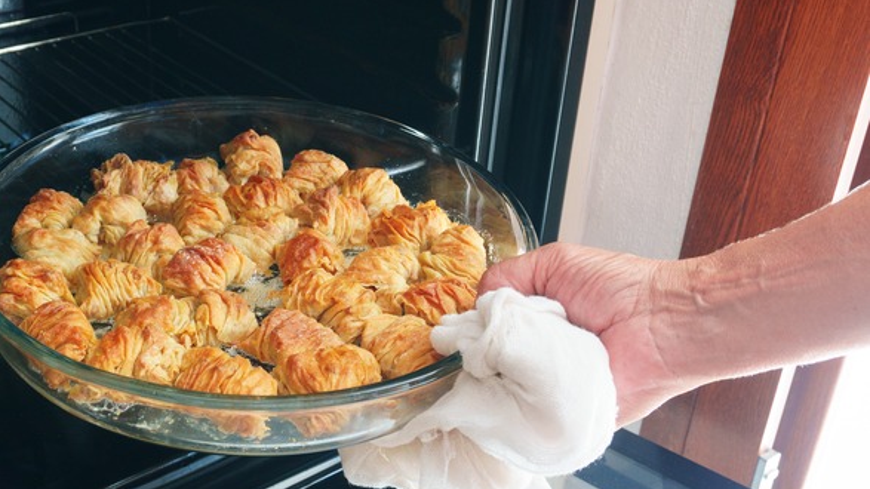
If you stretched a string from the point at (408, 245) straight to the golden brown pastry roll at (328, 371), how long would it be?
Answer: Roughly 12.9 cm in a straight line.
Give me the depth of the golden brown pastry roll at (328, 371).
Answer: 80.2 cm from the camera.
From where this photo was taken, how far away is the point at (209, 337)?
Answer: I'd estimate 85.2 cm.
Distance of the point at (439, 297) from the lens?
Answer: Estimated at 85.8 cm.
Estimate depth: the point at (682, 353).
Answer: 80.6 cm or so.
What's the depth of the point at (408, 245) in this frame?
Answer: I'd say 90.5 cm.
